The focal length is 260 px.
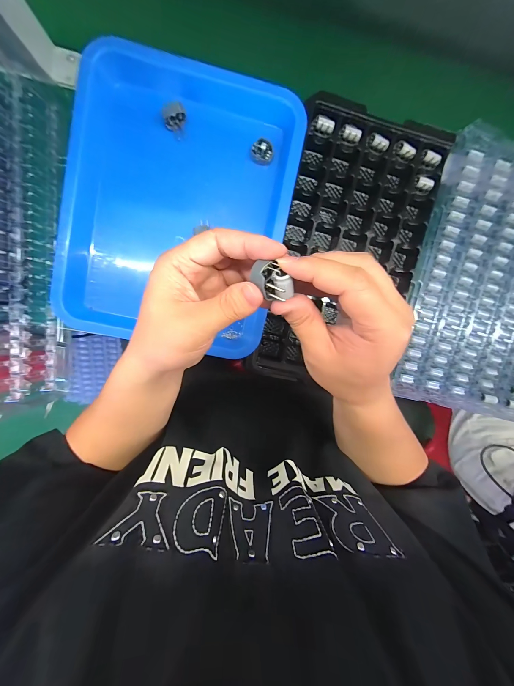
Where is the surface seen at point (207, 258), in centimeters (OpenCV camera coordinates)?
(-3.5, -5.9, 18.0)

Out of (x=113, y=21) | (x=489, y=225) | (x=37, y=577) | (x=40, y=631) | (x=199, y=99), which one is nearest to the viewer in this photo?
(x=40, y=631)

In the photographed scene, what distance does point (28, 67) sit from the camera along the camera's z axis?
27.6 centimetres

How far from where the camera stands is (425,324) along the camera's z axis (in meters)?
0.38

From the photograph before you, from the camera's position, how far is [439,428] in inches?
31.15

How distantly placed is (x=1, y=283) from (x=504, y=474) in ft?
3.12

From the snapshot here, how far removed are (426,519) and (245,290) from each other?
295 mm

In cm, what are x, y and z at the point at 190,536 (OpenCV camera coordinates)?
(-5.0, 14.5, 19.3)

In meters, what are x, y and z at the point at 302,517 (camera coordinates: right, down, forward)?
(0.039, 0.151, 0.223)

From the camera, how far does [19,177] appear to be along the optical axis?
0.27 meters

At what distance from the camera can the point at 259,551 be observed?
20.5 cm

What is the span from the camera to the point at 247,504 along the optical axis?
244 mm

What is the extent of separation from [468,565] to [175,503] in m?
0.26

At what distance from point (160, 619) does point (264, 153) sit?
0.45 m

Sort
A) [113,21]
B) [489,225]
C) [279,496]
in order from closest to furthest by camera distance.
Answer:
1. [279,496]
2. [489,225]
3. [113,21]

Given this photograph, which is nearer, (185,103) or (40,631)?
(40,631)

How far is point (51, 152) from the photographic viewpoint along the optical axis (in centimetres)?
30.0

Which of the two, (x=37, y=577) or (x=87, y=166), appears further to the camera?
(x=87, y=166)

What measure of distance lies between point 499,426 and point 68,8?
4.526ft

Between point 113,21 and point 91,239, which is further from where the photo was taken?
point 113,21

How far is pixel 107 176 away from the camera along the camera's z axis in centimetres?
32.2

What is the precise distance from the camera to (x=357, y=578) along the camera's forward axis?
0.19 metres

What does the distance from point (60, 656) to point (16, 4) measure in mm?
547
